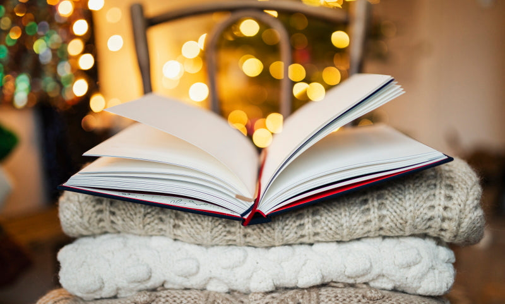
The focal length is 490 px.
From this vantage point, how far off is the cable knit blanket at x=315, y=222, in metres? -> It's roughly 0.398 m from the lens.
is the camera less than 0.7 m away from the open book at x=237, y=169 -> Yes.
